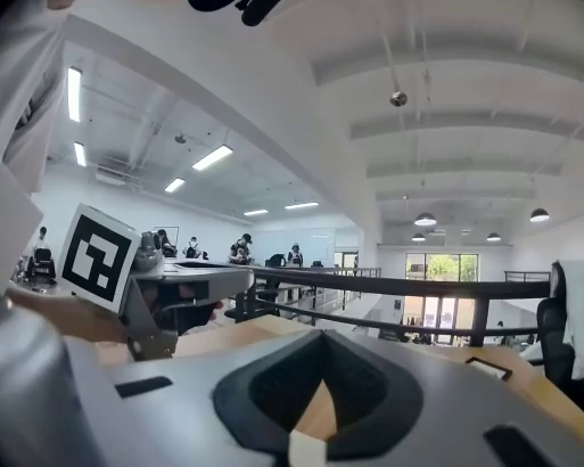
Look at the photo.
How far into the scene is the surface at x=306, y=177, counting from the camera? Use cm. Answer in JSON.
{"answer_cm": 219.1}

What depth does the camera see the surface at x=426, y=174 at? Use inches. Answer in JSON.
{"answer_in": 129.9}

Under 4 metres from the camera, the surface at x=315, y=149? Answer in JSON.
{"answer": true}

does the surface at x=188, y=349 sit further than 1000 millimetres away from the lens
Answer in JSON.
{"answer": false}

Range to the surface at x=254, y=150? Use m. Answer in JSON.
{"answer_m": 3.796}

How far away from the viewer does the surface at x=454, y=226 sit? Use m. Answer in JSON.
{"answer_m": 4.048}

